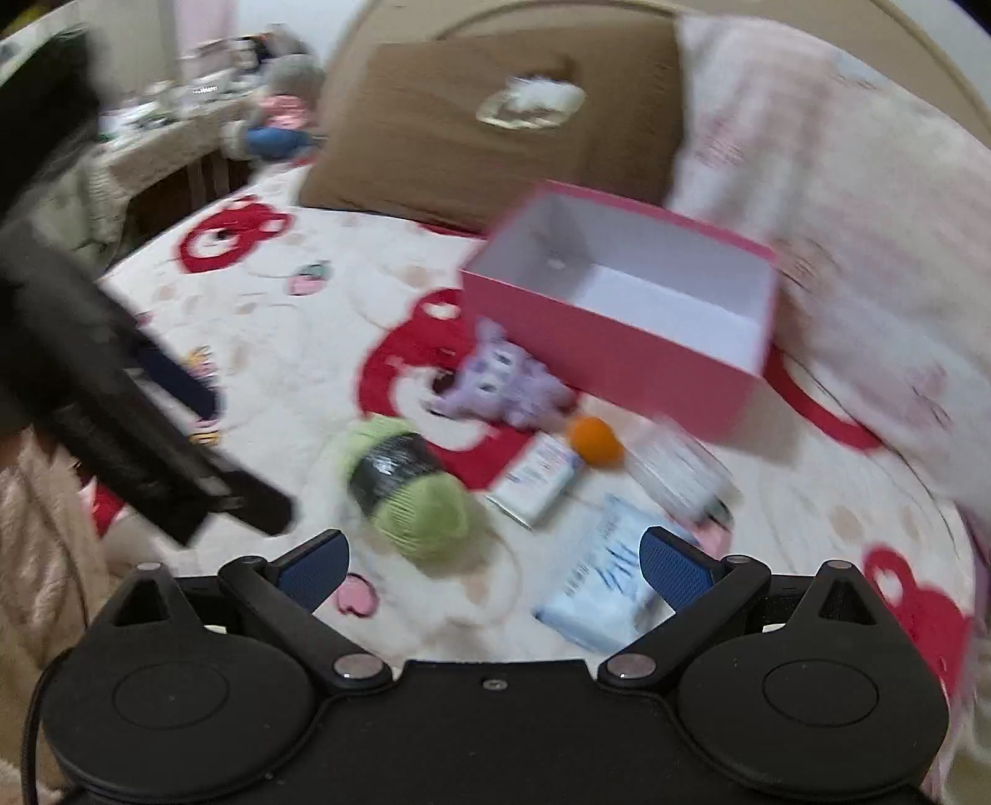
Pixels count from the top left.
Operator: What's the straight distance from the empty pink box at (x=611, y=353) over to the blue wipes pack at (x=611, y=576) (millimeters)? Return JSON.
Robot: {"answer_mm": 189}
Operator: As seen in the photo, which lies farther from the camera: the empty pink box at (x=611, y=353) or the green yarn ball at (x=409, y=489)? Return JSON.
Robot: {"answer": "empty pink box"}
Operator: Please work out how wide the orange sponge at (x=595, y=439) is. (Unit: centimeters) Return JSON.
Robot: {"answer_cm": 3.7}
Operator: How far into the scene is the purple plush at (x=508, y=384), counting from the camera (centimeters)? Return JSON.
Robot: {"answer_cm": 42.5}
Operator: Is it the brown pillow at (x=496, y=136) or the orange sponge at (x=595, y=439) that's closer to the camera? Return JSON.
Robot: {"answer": "orange sponge"}
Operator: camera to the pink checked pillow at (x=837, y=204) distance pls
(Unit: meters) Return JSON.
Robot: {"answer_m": 0.344}
